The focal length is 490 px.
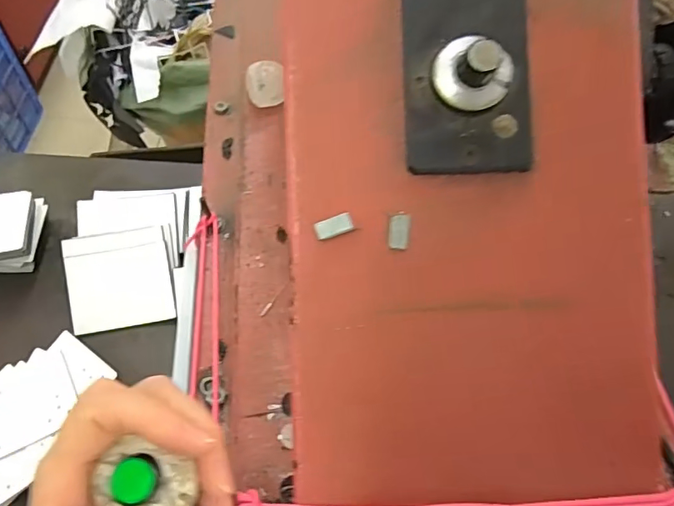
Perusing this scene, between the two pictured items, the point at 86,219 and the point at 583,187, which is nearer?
the point at 583,187

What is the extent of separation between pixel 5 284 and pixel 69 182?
18.5cm

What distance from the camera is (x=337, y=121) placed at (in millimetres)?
296

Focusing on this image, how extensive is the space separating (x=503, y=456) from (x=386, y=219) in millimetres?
149

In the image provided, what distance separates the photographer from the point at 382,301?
0.952ft

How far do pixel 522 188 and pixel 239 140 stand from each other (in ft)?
0.91

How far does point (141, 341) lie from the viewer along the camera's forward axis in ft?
1.55

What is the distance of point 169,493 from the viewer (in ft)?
0.55

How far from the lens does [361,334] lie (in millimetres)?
288

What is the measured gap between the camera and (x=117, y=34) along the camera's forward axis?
106.3cm

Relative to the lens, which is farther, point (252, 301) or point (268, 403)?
point (252, 301)

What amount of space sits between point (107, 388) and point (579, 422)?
0.835ft

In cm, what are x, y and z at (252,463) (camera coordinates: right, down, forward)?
(-5.8, 14.4, 32.1)

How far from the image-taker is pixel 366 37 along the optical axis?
0.991ft

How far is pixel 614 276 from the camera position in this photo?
306 mm

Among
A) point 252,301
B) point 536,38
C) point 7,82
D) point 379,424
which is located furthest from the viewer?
point 7,82

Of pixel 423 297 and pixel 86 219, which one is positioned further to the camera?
pixel 86 219

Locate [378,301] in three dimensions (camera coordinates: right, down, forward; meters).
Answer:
(0.022, 0.029, 0.290)

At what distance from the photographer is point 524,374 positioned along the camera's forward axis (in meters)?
0.29

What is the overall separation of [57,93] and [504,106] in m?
2.15

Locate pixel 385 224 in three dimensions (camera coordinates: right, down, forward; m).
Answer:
(0.026, -0.015, 0.292)

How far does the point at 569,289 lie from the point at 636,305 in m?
0.04

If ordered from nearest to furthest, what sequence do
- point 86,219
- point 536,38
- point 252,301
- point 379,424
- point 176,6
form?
1. point 379,424
2. point 536,38
3. point 252,301
4. point 86,219
5. point 176,6
